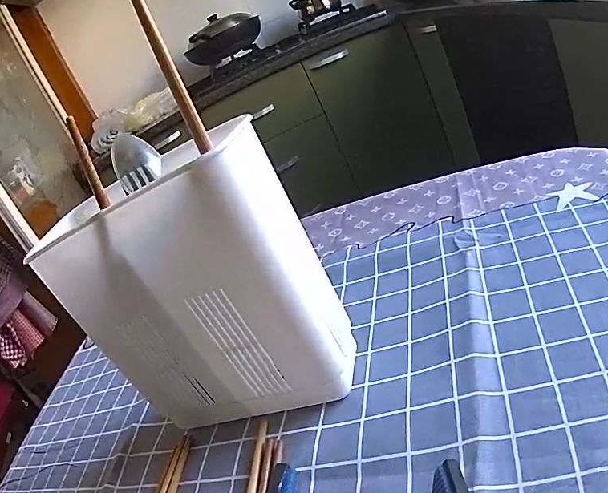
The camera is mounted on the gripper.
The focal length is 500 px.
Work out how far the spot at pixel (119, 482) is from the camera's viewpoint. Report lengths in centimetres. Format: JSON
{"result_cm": 30.1}

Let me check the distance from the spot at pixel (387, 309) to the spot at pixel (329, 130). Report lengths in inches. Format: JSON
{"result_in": 61.9}

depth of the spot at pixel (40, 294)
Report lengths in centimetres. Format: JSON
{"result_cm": 130.1}

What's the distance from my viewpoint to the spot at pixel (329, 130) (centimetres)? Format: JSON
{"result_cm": 182.4}

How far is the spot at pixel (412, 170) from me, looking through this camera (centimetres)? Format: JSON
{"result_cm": 194.9}

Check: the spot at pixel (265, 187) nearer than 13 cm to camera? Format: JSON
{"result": false}

